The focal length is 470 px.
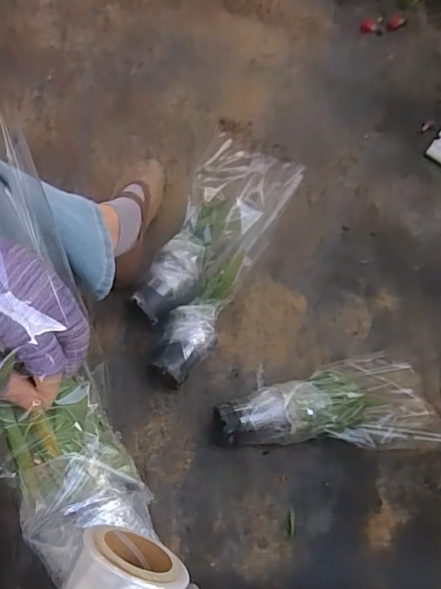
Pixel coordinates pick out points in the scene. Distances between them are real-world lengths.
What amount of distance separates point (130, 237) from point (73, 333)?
1.846 ft

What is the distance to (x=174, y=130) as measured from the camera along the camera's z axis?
3.518ft

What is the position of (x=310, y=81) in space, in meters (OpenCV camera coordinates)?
(0.144, -0.369, 1.205)

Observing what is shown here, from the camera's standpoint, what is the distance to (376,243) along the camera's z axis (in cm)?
102.8

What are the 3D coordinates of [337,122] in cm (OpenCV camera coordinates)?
(19.4, -28.4, 116.2)

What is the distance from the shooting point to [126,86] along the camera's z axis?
1104 mm

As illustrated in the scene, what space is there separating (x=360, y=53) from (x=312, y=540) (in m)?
0.99

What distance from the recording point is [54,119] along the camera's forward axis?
1.01 m

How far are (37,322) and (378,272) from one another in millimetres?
819

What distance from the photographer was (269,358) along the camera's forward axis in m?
0.87

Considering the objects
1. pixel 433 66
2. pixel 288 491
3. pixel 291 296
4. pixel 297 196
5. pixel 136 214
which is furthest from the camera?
pixel 433 66

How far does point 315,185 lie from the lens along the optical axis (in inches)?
42.19

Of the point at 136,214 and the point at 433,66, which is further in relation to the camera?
the point at 433,66

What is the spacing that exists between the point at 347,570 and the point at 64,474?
575mm

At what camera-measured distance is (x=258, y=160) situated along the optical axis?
932 mm

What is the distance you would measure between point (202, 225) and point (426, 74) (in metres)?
0.64

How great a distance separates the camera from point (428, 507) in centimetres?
77.1

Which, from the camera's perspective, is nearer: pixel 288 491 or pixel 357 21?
pixel 288 491

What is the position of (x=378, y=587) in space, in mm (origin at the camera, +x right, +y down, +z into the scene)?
(236, 432, 671)

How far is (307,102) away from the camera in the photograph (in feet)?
3.86

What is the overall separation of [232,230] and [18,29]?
0.62 meters

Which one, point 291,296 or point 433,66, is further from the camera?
point 433,66

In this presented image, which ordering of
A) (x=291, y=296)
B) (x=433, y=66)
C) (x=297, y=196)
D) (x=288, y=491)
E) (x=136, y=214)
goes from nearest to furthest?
(x=288, y=491) → (x=136, y=214) → (x=291, y=296) → (x=297, y=196) → (x=433, y=66)
